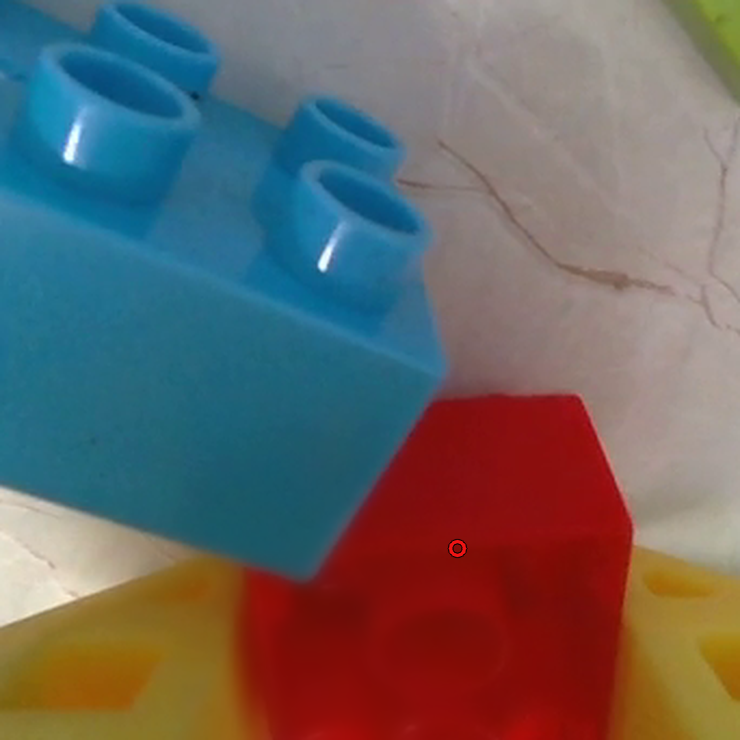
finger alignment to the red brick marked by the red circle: 0.2 cm right, 2.2 cm up
